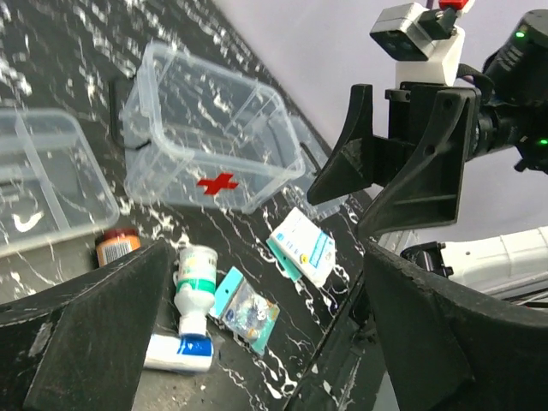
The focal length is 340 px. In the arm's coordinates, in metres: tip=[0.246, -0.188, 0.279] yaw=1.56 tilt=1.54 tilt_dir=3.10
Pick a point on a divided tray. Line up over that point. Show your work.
Divided tray: pixel (53, 184)
Where the gripper would land: (97, 362)
Error right in the picture: about -0.101 m
Error up in the picture: about 0.171 m
Picture right, in the arm's axes = (cos(yaw), sin(yaw)) = (cos(1.56), sin(1.56)) = (0.011, 1.000)
Picture up, in the arm's axes = (-sin(yaw), cos(yaw)) = (-1.000, 0.011)
Move = error right * picture right + error up * picture up = -0.101 * (0.011, 1.000) + 0.171 * (-1.000, 0.011) = (-0.172, -0.099) m
New position = tip + move = (0.246, -0.188) + (-0.172, -0.099) = (0.074, -0.287) m
Distance to move = sqrt((-0.172)^2 + (-0.099)^2) = 0.198 m
Lined up before moving (within 0.02 m)? 0.198 >= 0.02, so no
